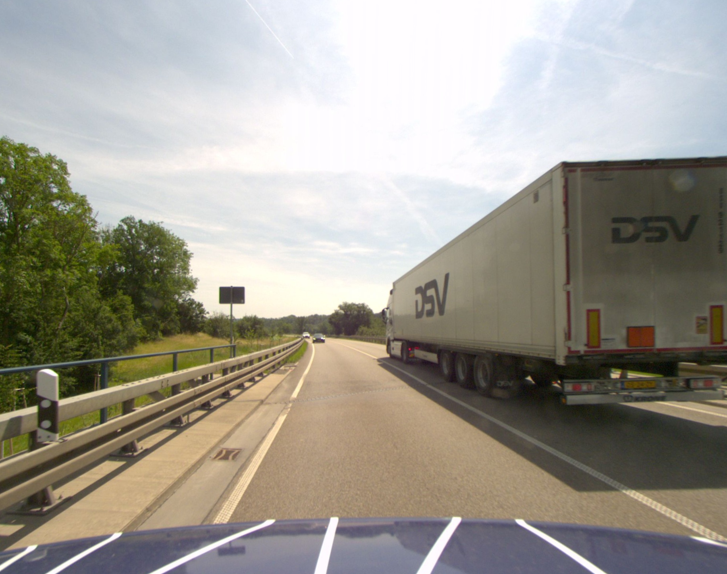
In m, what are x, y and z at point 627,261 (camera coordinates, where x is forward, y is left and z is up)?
(4.31, -2.88, 0.25)

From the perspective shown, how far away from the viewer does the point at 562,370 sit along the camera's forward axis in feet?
19.7

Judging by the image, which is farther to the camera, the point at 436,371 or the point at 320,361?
the point at 320,361

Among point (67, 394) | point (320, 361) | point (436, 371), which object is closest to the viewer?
point (436, 371)

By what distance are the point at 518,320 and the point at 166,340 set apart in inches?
2506

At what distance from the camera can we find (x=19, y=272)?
2074 centimetres

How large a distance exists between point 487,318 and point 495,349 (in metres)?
0.70

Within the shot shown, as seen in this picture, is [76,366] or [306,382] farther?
[76,366]

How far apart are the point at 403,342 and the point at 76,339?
1188 inches

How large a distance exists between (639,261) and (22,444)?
5823 mm

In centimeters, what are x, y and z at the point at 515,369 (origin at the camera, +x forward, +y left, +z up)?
(666, -272, -154)

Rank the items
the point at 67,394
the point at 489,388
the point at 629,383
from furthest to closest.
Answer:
the point at 67,394, the point at 489,388, the point at 629,383

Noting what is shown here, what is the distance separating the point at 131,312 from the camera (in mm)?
45862

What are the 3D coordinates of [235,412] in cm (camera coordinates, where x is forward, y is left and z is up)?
(685, 262, -253)

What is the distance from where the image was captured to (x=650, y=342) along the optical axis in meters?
3.95

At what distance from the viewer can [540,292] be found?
19.5 ft

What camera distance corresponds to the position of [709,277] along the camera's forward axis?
403cm

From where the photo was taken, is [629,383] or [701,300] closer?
[701,300]

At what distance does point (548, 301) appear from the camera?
19.0 ft

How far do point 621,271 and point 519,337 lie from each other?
240cm

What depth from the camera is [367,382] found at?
11.2 meters

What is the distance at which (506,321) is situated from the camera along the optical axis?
7026mm

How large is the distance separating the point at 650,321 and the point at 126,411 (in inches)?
227
